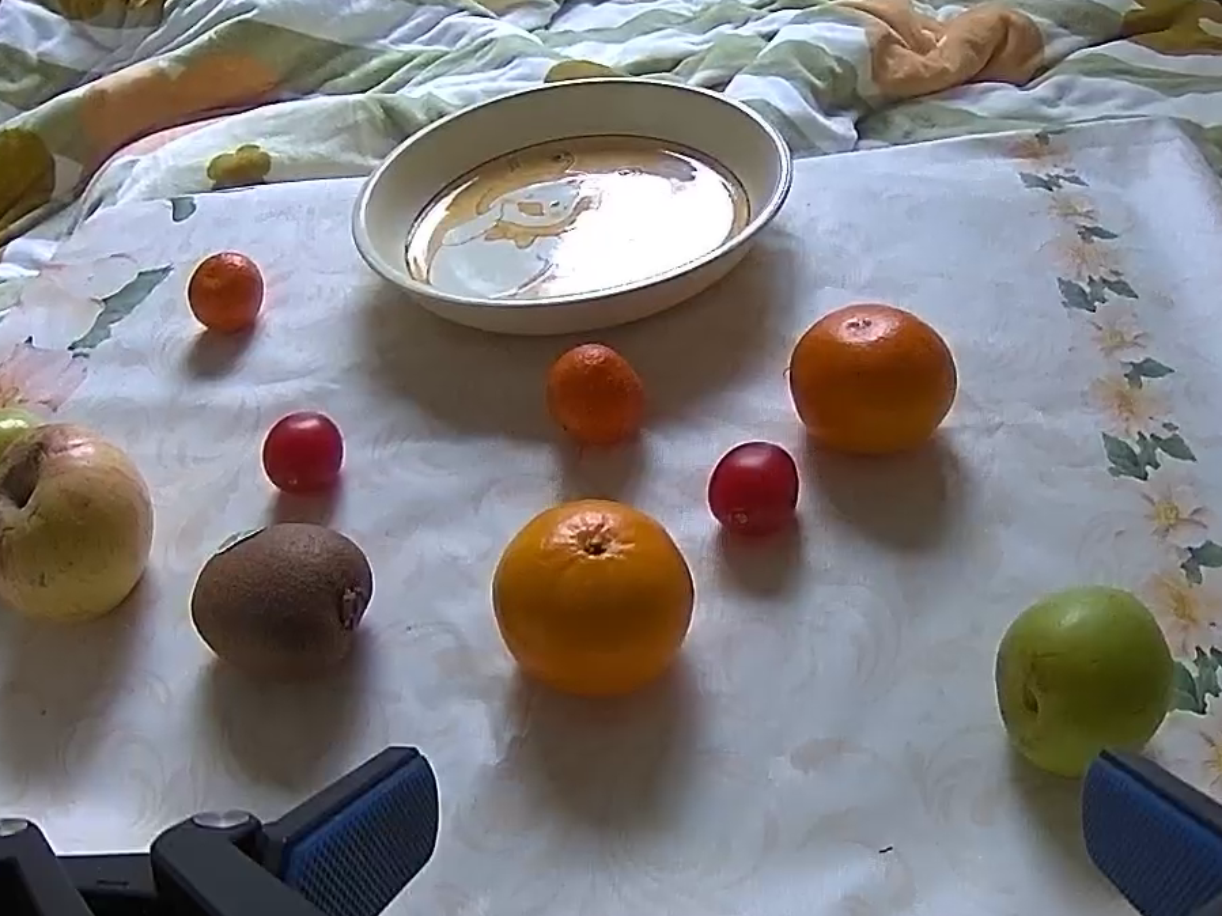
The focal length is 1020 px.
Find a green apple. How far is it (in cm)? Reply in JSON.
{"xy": [1081, 666], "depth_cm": 25.7}
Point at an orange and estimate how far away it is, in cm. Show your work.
Position in the image: (590, 593)
Edge pixels: (494, 577), (690, 617)
Span in the image = √((690 - 494)² + (617 - 577)²) = 200 px
Actual span ≈ 5.7 cm
Depth = focal length × actual span / span in the image = 1020 × 5.7 / 200 = 29.1 cm
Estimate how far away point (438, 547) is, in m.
0.34
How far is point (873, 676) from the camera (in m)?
0.30
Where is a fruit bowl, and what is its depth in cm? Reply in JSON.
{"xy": [568, 205], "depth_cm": 46.6}
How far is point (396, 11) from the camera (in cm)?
97.7
